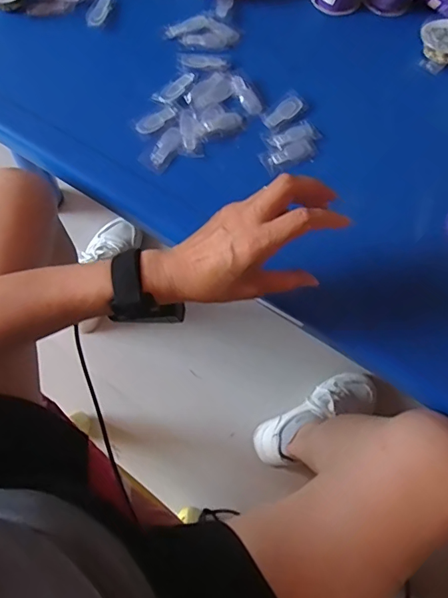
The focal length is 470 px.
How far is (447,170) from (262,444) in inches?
21.55

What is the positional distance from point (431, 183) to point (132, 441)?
67.2 centimetres

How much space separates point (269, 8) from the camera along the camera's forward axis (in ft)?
1.873

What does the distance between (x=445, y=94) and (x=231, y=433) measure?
2.161 feet

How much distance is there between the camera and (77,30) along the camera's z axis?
0.545 m

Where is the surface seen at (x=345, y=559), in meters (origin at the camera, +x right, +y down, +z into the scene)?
(0.097, 0.212, 0.446)

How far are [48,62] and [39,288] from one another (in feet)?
1.208

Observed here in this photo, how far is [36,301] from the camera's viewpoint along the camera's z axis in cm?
37.4

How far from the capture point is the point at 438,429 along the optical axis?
0.453m

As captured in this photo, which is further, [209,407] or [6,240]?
[209,407]

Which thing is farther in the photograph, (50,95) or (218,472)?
(218,472)

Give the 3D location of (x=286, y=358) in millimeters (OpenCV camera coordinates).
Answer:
(113, 106, 934)

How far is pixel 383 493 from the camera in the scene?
0.450 meters

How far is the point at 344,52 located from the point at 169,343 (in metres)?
0.606

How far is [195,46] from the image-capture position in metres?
0.540

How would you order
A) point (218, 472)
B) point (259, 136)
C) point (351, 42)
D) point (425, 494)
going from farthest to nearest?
1. point (218, 472)
2. point (351, 42)
3. point (259, 136)
4. point (425, 494)

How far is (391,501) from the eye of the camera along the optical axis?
44.5 cm

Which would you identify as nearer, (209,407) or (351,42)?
(351,42)

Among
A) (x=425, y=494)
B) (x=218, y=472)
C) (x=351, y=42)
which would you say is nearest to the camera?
(x=425, y=494)

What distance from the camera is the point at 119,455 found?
907 mm

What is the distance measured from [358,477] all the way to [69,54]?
588 millimetres

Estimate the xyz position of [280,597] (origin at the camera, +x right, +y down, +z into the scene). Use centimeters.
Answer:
(4.4, 25.0, 45.7)

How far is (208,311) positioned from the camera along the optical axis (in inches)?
37.29
